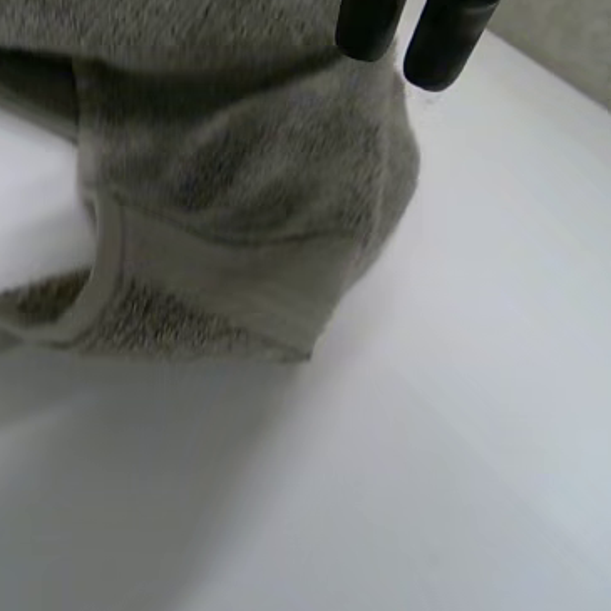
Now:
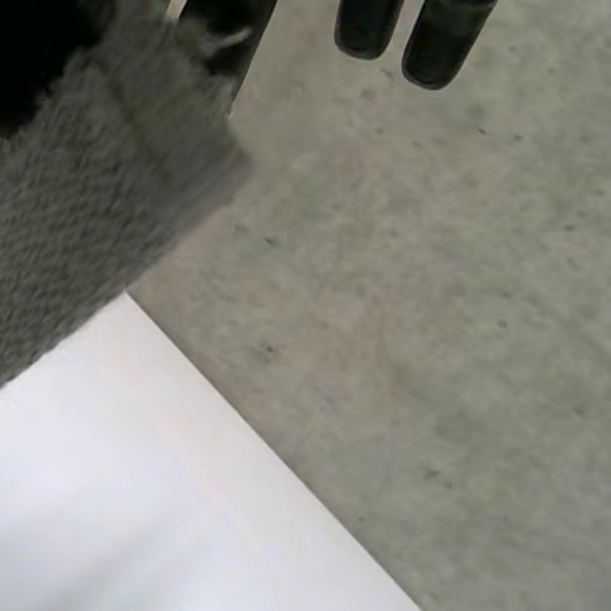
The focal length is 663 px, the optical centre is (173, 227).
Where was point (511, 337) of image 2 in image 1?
out of view
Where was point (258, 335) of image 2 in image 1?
out of view
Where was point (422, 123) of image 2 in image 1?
out of view
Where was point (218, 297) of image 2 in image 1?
out of view
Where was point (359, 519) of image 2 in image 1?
out of view
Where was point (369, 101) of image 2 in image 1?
out of view
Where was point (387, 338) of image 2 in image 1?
out of view
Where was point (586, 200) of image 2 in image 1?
out of view
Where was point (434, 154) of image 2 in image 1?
out of view
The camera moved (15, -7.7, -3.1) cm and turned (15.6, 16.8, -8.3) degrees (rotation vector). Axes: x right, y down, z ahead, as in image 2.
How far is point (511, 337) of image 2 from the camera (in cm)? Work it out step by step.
Same point in image 1: out of view, so can't triangulate
Estimated depth ≈ 62.2 cm
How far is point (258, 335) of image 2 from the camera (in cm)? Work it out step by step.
Same point in image 1: out of view, so can't triangulate
Estimated depth ≈ 73.0 cm
